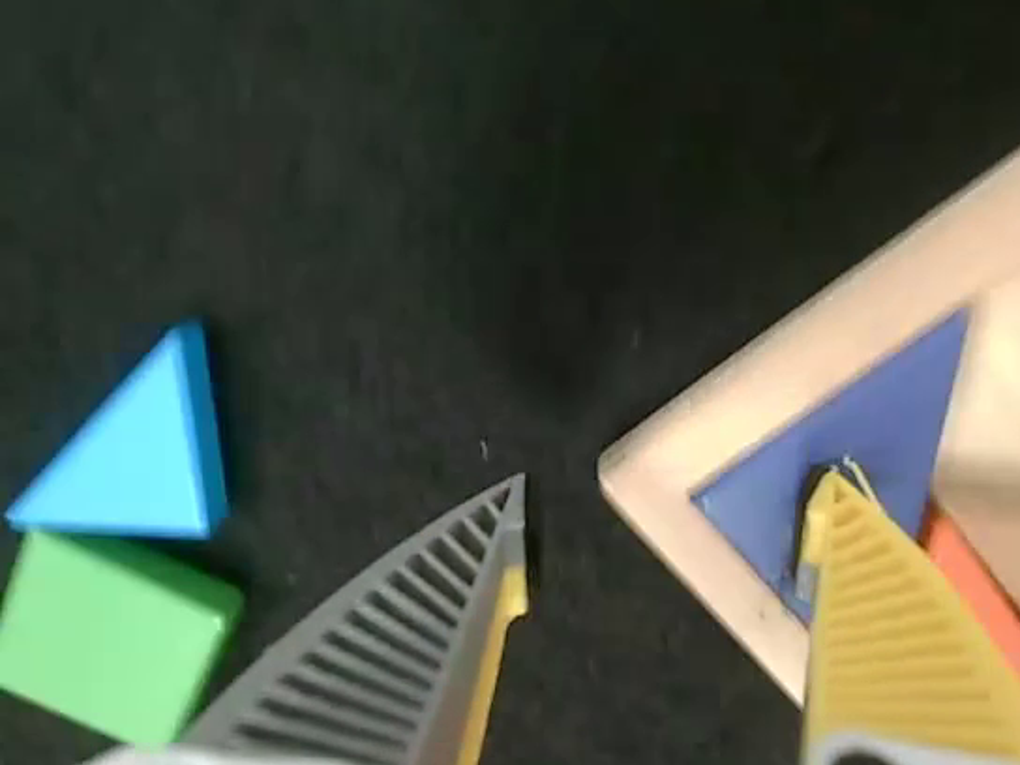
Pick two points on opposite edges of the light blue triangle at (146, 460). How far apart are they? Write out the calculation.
Physical span ≈ 2.5 cm
Endpoints: (94, 413), (218, 525)
Span in pixels = √((218 - 94)² + (525 - 413)²) = 167 px
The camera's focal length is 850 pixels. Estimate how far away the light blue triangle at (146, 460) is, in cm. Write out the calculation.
Depth = focal length × physical span / span in pixels = 850 × 2.5 / 167 = 12.7 cm
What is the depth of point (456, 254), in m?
0.125
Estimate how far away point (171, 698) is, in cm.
14.5
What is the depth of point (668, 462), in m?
0.125
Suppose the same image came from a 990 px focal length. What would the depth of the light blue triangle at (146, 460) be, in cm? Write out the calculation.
Depth = focal length × physical span / span in pixels = 990 × 2.5 / 167 = 14.8 cm
